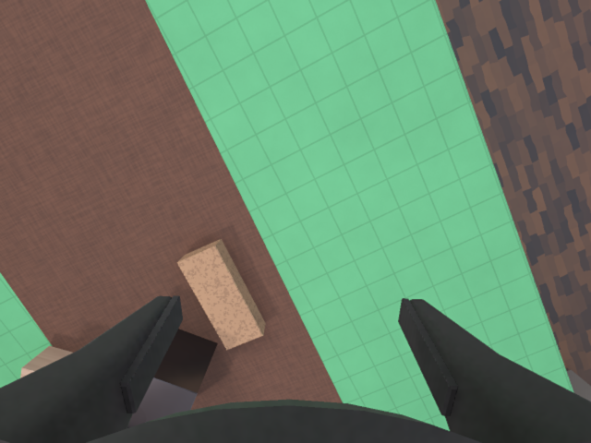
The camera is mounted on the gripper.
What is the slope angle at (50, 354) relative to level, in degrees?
90
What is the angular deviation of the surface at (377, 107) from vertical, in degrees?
90
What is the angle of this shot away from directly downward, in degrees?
14
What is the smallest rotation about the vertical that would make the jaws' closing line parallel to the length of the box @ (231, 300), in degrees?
65
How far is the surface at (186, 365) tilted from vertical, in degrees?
0
